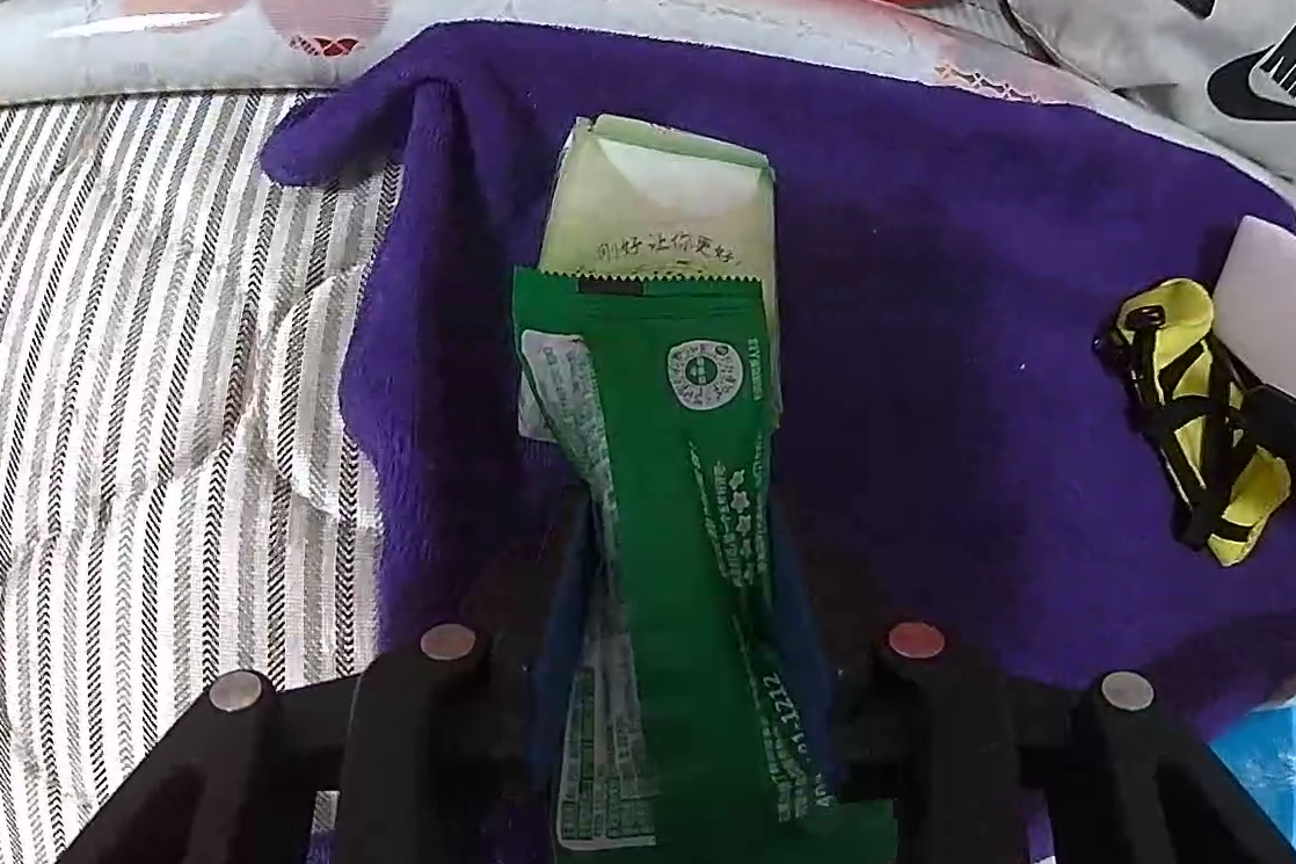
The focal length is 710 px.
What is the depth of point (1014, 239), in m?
0.23
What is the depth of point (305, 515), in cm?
13.9
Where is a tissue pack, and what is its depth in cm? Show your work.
Location: (659, 203)
Edges: (557, 186), (773, 243)
Span in pixels = √((773 - 557)² + (243 - 186)²) = 223 px
Actual span ≈ 5.2 cm
Depth = focal length × actual span / span in pixels = 710 × 5.2 / 223 = 16.6 cm
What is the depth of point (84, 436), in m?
0.12
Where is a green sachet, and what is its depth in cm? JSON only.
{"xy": [691, 565], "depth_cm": 11.4}
